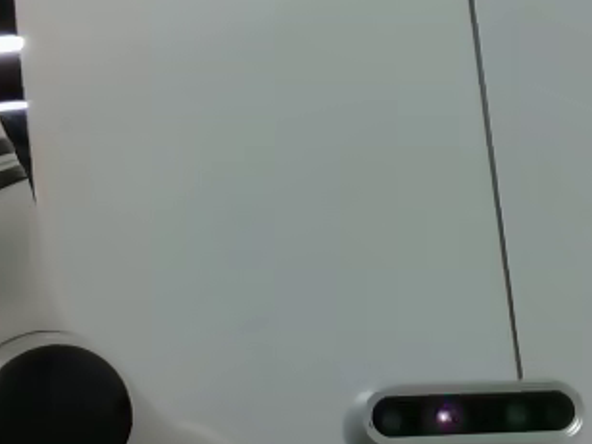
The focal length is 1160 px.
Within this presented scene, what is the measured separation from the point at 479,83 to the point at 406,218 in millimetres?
119

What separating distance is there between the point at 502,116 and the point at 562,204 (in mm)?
83

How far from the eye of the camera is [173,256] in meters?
0.925

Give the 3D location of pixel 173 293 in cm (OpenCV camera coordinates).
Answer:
(-9.5, 5.6, 92.0)

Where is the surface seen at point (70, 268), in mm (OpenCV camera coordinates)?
(-175, 36, 935)

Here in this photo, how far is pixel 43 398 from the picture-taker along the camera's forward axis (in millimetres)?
477

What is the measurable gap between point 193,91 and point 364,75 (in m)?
0.137

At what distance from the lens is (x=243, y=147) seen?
927 mm

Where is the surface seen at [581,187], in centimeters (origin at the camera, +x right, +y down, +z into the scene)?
(21.7, -2.7, 87.2)

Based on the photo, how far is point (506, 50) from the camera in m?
0.894

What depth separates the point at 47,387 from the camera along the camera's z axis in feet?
1.567

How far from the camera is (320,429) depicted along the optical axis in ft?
2.900

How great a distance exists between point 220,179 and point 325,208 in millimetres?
87

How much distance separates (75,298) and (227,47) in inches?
9.10

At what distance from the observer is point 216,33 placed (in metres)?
0.942

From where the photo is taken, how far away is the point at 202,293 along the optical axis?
917mm

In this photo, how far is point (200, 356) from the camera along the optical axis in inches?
35.78

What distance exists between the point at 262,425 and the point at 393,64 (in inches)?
11.72
